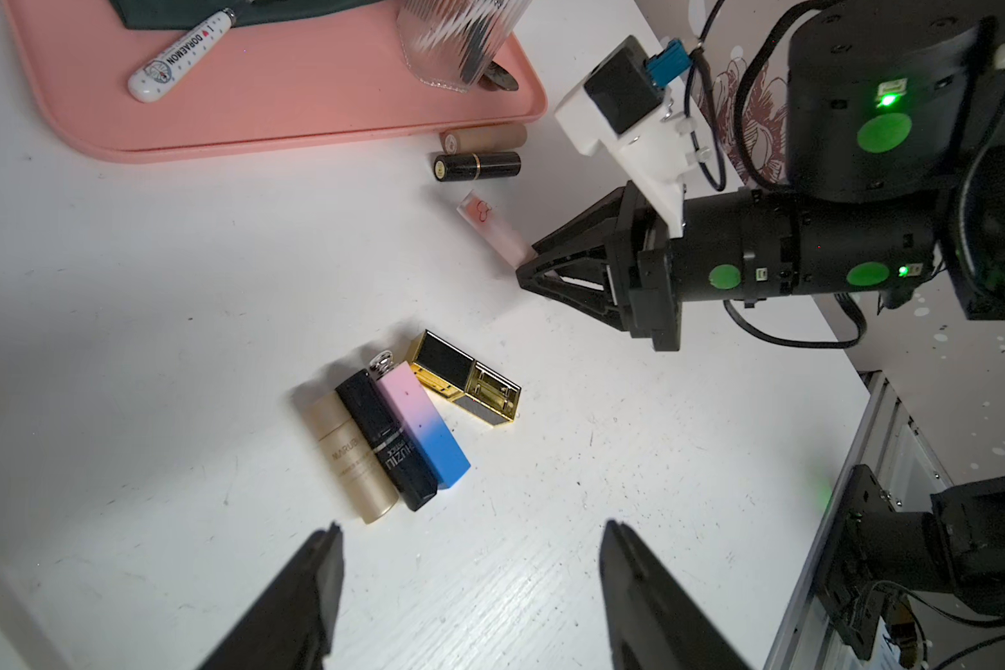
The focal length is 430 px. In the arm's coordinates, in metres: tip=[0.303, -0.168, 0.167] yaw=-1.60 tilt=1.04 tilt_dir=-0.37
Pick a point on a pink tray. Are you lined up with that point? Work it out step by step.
Pink tray: at (251, 102)
Going straight down, the gripper lands at: (320, 542)
Error right in the image: about -0.083 m
Error up in the image: about 0.237 m
Image right, in the arm's axes = (cos(yaw), sin(yaw)) = (cos(-1.60), sin(-1.60)) = (-0.029, -1.000)
Image up, in the arm's axes = (-sin(yaw), cos(yaw)) = (1.000, -0.029)
Move = error right * image right + error up * image up = -0.083 * (-0.029, -1.000) + 0.237 * (1.000, -0.029) = (0.239, 0.076) m
Target = tip + move = (0.303, -0.168) + (0.239, 0.076) = (0.542, -0.092) m
Length of the move = sqrt(0.239^2 + 0.076^2) = 0.251 m
Lined up (within 0.02 m)? 0.251 >= 0.02, so no
